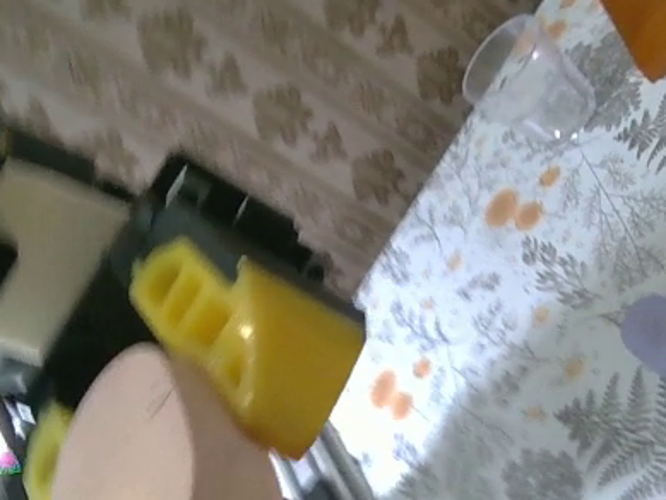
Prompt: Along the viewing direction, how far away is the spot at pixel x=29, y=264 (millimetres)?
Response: It's roughly 188 millimetres from the lens.

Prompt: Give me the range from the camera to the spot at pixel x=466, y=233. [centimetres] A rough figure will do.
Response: Around 64 centimetres.

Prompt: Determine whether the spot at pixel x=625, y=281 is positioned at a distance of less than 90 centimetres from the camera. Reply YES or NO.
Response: YES

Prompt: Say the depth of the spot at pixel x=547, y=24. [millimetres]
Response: The spot at pixel x=547, y=24 sits about 688 millimetres away.

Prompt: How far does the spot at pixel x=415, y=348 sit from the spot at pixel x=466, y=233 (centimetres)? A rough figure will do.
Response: Somewhere around 12 centimetres.

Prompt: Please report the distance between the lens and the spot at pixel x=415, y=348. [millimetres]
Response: That's 621 millimetres.

